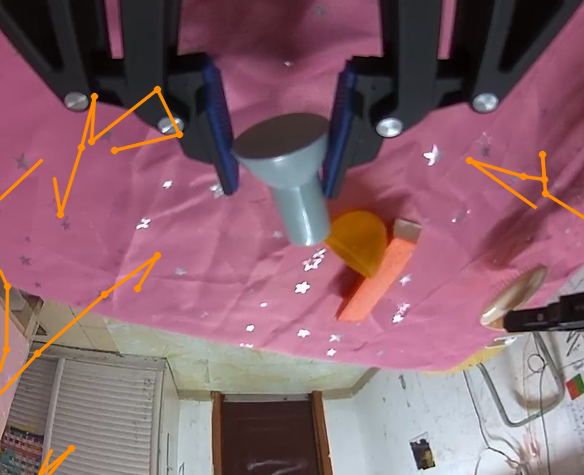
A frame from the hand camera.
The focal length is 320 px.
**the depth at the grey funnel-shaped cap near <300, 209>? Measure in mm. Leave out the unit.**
115

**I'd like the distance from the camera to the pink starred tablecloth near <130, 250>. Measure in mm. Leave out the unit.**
200

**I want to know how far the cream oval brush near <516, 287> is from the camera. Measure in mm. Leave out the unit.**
209

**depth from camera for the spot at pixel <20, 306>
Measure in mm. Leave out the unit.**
1207

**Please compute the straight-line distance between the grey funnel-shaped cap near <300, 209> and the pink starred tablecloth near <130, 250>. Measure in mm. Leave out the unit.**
143

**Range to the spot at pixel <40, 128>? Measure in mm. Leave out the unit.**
130

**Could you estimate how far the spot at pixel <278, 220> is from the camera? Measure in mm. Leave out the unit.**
200

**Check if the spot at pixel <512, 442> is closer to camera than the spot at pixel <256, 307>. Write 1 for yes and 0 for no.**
0

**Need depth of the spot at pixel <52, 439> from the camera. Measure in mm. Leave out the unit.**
1209

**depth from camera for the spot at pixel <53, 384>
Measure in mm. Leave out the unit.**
1464

